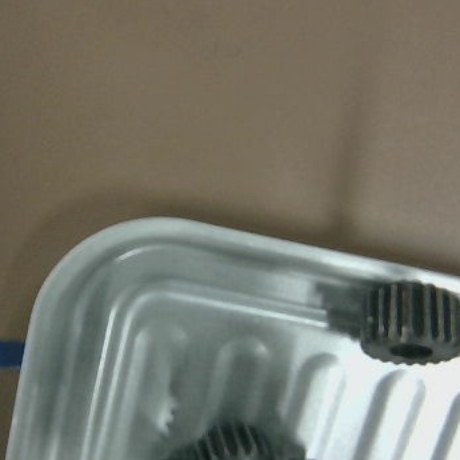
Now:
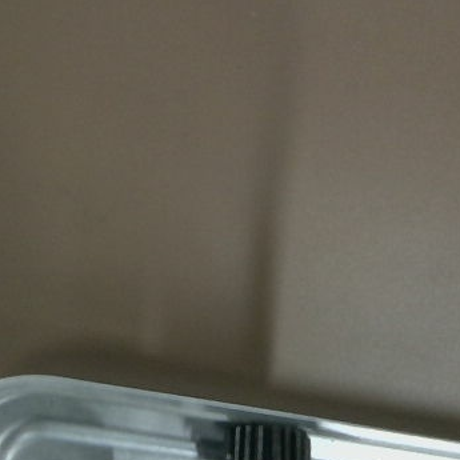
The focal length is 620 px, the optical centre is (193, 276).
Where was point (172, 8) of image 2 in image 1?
out of view
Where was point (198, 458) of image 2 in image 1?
[328, 327]
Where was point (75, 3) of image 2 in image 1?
out of view
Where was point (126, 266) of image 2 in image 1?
[260, 108]
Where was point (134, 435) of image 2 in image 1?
[261, 299]
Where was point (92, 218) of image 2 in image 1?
[226, 52]
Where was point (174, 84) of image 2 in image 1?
out of view
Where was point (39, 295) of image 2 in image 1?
[165, 139]
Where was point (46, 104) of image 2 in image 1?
out of view
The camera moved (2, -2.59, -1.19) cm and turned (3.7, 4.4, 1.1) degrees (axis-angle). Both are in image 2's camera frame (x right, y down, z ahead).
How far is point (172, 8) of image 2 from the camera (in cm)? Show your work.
In image 1: out of view, so can't triangulate
Depth: about 14.3 cm
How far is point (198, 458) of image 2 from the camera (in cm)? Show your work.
In image 1: (328, 327)
Lens distortion: small
Corrected for the turn = (328, 327) rotated by (-3.7, -4.4, -1.1) degrees = (281, 364)
Disparity in y = 364 - 458 = -94 px
Pixels from centre = 364 - 276 = 88 px
Depth = (focal length * move down - pixels from centre * move ahead) / disparity = (620 * (-2.59) - 88 * (-1.19)) / (-94) = (-1605.8 - (-104.72)) / (-94) = -1501.08 / (-94) = 16.0 cm
